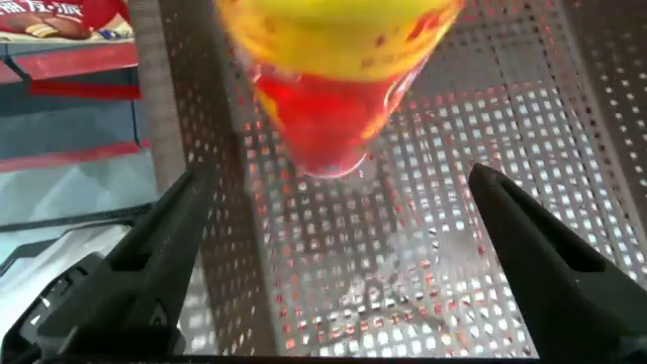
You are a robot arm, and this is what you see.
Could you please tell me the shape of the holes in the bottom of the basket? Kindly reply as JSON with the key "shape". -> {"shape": "square"}
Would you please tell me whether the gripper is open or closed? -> It is open.
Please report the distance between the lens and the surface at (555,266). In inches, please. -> 3.1
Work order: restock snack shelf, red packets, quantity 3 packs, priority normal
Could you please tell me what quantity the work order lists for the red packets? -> 3 packs
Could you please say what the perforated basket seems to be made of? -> The perforated basket seems to be made of metal.
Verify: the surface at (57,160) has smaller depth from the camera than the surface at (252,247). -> no
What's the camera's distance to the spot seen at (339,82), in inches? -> 3.9
